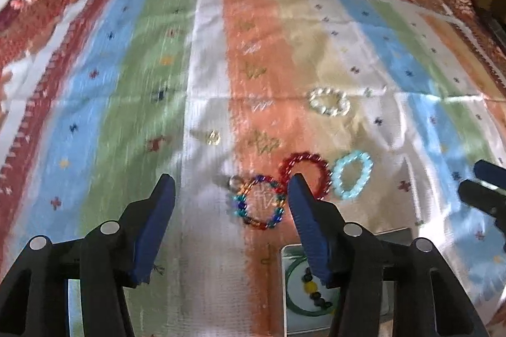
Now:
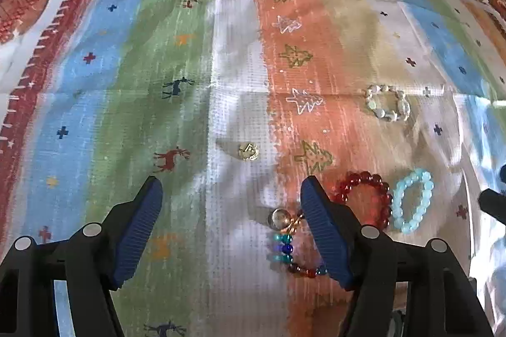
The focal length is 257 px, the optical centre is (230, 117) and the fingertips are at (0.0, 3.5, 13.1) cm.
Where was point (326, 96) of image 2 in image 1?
[276, 98]
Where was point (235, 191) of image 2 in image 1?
[203, 164]
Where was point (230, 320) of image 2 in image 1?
[199, 262]
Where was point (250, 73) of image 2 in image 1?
[217, 83]
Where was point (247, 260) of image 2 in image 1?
[212, 213]
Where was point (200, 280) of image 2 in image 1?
[175, 228]
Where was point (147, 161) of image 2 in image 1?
[138, 145]
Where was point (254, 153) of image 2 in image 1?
[218, 139]
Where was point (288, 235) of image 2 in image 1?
[242, 195]
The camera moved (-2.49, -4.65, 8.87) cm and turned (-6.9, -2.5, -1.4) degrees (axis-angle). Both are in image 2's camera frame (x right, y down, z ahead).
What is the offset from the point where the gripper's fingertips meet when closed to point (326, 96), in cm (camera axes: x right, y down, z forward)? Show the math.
In image 1: (276, 98)
Lens distortion: too large to triangulate
Depth by eye: about 28.0 cm
Right of the camera: about 11.0 cm
Down from the camera: about -2.5 cm
From the fingertips = (right, down, depth) - fingertips = (11.0, -2.5, 28.0) - (0.0, 3.5, 13.1) = (11.0, -6.0, 14.9) cm
Between the fingers? no
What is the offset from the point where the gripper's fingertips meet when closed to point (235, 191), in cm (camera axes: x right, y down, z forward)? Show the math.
In image 1: (203, 164)
Lens distortion: small
Corrected for the turn = (203, 164) rotated by (6.9, 2.5, 1.4) degrees = (214, 132)
Disparity in y = 132 - 191 = -59 px
Pixels from centre = 132 - 117 = 15 px
Depth = (focal length * move down - pixels from centre * move ahead) / disparity = (257 * (-4.65) - 15 * 8.87) / (-59) = (-1195.05 - 133.05) / (-59) = -1328.1 / (-59) = 22.5 cm
Right of the camera: about 0.4 cm
Down from the camera: about 6.7 cm
From the fingertips = (right, down, depth) - fingertips = (0.4, 6.7, 22.5) - (0.0, 3.5, 13.1) = (0.4, 3.2, 9.4) cm
Between the fingers? no
